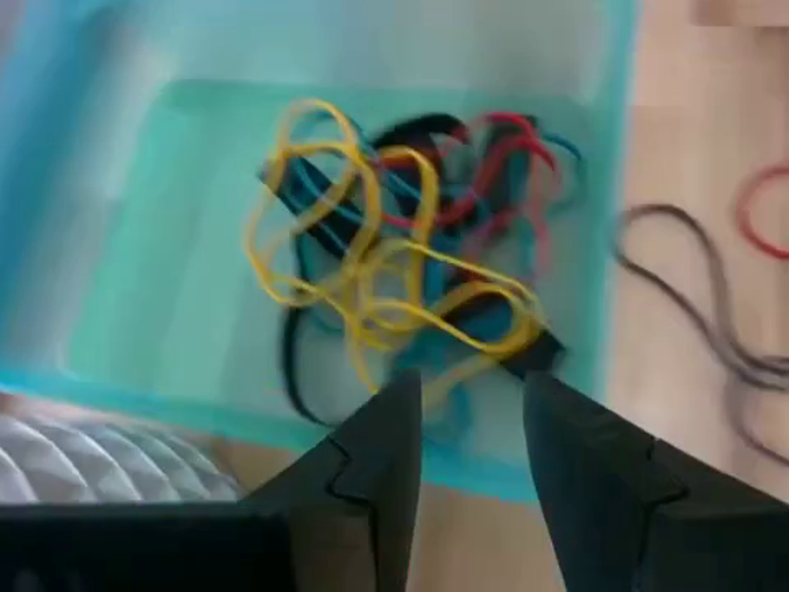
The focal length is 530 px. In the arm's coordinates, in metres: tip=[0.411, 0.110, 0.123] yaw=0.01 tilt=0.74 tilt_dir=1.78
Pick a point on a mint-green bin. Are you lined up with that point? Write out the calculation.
Mint-green bin: pixel (83, 298)
Where the gripper would land if lowered vertically: (503, 449)
Offset right in the picture ≈ -0.203 m
Offset up in the picture ≈ 0.077 m
Picture right, in the arm's axes = (cos(yaw), sin(yaw)) = (cos(0.01), sin(0.01)) = (1.000, 0.010)
Picture up, in the arm's axes = (-sin(yaw), cos(yaw)) = (-0.010, 1.000)
Move = offset right × picture right + offset up × picture up = -0.203 × (1.000, 0.010) + 0.077 × (-0.010, 1.000) = (-0.204, 0.075) m
Target = tip + move = (0.411, 0.110) + (-0.204, 0.075) = (0.207, 0.185) m
Distance to move = √((-0.204)² + 0.075²) = 0.217 m
Lined up (within 0.02 m)? 0.217 ≥ 0.02, so no
